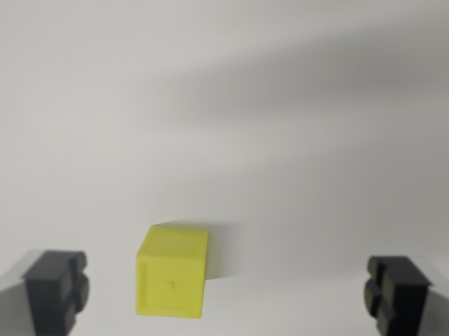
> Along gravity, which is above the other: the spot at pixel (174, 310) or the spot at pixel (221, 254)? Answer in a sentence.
The spot at pixel (174, 310) is higher.
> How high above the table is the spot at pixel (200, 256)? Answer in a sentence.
Its height is 46 millimetres.
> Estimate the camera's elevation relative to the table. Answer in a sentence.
It's 301 millimetres up.
